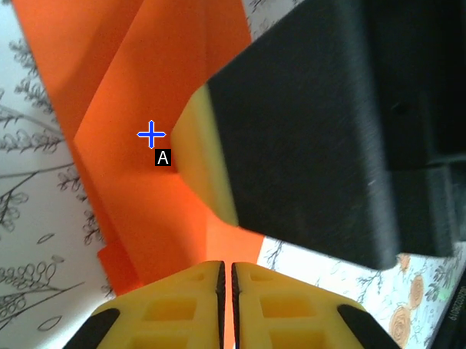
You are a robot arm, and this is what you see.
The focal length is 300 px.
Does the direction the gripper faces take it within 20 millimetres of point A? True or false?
False.
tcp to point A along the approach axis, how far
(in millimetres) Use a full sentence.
Counting only the direction the gripper points, point A is ahead of the jaw tips by 38 millimetres.
